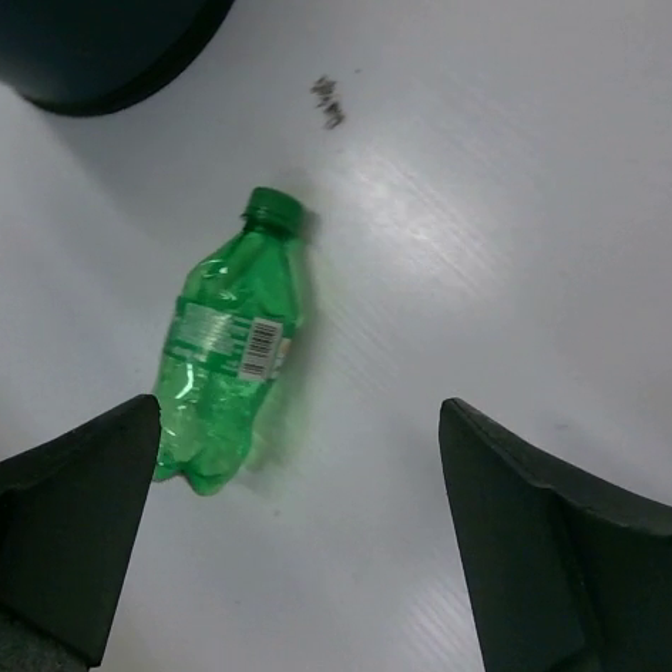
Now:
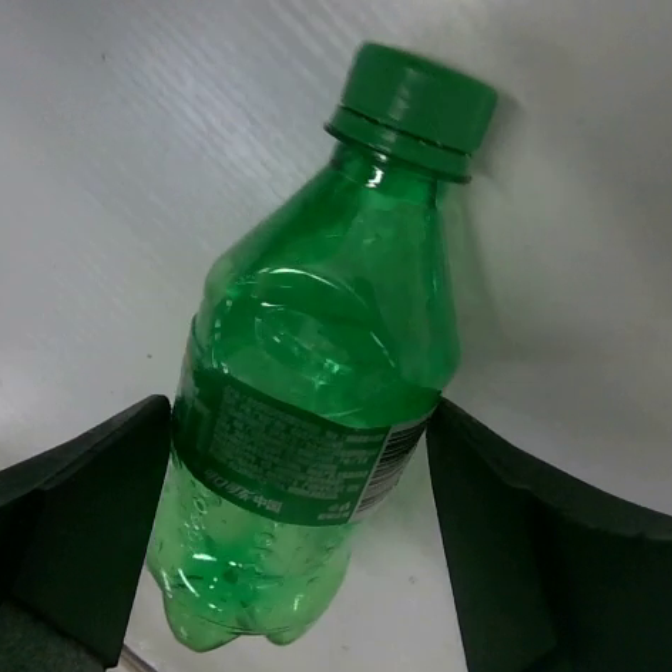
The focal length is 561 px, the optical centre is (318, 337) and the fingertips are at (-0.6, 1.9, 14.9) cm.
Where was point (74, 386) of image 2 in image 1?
[85, 384]
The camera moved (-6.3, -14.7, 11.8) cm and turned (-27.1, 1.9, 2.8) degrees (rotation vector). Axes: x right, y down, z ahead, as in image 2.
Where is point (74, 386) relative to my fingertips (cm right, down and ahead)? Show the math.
Same point in image 1: (85, 384)
Lens distortion: small
With the camera's turn undone = (85, 384) rotated by (27.1, -1.9, -2.8) degrees = (41, 119)
Parallax in y = 119 − 386 = -267 px
Pixels from centre = 119 − 337 = -218 px
Depth = (focal length × move down − pixels from centre × move ahead) / parallax = (561 × (-14.7) − (-218) × 11.8) / (-267) = (-8246.7 − (-2572.4)) / (-267) = -5674.3 / (-267) = 21.3 cm
Right of the camera = (x − centre x) × depth / focal length = (74 − 318) × 21.3 / 561 = -9.3 cm
Down from the camera = (y − centre y) × depth / focal length = (386 − 337) × 21.3 / 561 = 1.9 cm
From the fingertips = (right, down, depth) − fingertips = (-9.3, 1.9, 21.3) − (-0.6, 1.9, 14.9) = (-8.7, 0.0, 6.4) cm
Between the fingers? no
